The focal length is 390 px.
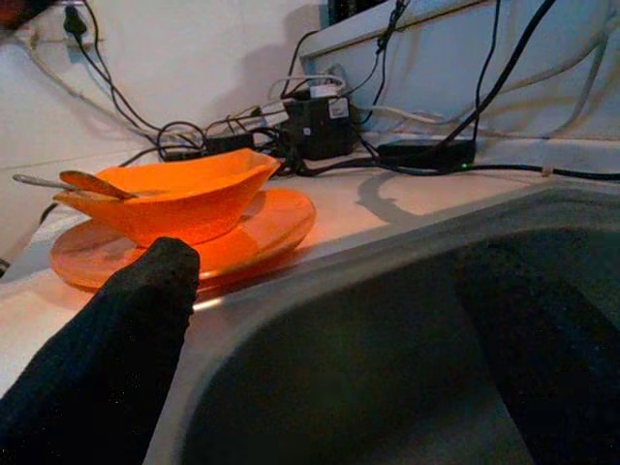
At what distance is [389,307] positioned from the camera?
26.4cm

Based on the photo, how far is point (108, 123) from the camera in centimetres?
73.9

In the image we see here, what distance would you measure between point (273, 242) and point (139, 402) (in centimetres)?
22.3

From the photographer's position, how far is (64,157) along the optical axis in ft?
2.363

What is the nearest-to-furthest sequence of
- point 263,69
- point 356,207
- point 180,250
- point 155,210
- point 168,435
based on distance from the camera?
point 180,250 < point 168,435 < point 155,210 < point 356,207 < point 263,69

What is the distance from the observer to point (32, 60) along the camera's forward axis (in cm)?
66.8

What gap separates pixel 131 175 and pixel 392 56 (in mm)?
423

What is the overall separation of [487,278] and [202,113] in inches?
31.32

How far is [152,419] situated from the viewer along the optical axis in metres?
0.073

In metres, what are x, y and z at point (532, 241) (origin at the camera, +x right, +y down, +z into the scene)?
(0.170, 0.012, 0.298)

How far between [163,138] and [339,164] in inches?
15.78

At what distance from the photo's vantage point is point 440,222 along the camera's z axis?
0.323 metres

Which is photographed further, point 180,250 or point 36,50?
point 36,50

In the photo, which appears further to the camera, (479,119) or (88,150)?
(88,150)

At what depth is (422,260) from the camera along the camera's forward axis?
0.901 feet

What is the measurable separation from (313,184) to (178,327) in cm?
44.3

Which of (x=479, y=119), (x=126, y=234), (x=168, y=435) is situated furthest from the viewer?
(x=479, y=119)

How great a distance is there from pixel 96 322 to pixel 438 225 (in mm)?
288

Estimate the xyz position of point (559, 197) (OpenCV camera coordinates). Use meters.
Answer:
(0.220, -0.025, 0.343)

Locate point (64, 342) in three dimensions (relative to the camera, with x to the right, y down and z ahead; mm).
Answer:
(-40, 19, 63)

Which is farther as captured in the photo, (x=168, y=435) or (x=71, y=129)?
(x=71, y=129)

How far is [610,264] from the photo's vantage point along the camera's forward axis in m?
0.283

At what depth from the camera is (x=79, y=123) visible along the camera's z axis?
2.356ft
